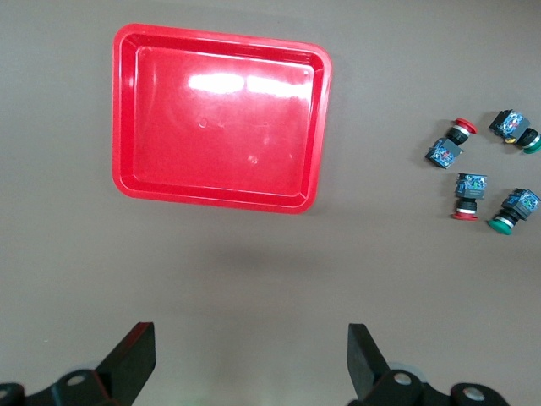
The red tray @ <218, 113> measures 33.1 cm across.
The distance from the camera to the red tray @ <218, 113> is 53.4 cm.
